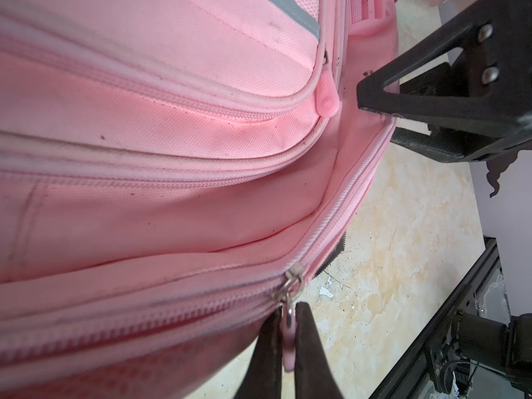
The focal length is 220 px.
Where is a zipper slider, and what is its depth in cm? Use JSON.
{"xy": [327, 98], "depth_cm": 14.5}
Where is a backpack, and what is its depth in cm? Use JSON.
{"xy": [174, 147], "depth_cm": 8.8}
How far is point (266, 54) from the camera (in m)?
0.115
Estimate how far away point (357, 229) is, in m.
0.276
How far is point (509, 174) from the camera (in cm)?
52.0
